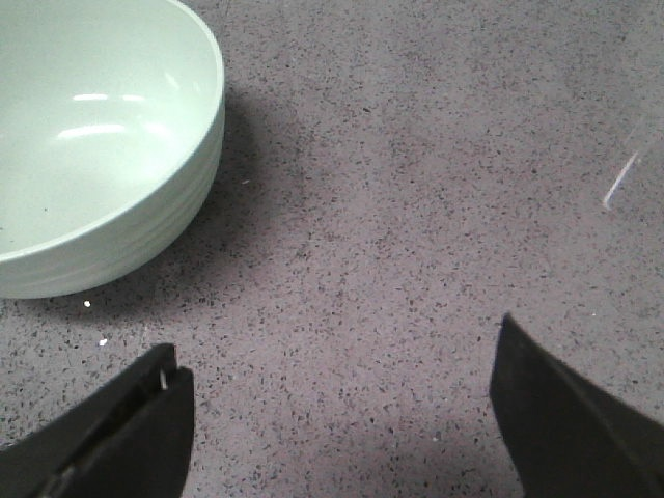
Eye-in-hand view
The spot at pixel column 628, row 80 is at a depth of 384 millimeters.
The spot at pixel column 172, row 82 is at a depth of 319 millimeters.
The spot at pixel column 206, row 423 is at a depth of 253 millimeters.
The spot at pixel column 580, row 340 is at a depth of 274 millimeters.
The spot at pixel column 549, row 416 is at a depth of 89 millimeters.
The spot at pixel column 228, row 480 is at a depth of 240 millimeters.
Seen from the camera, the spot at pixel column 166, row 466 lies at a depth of 102 millimeters.
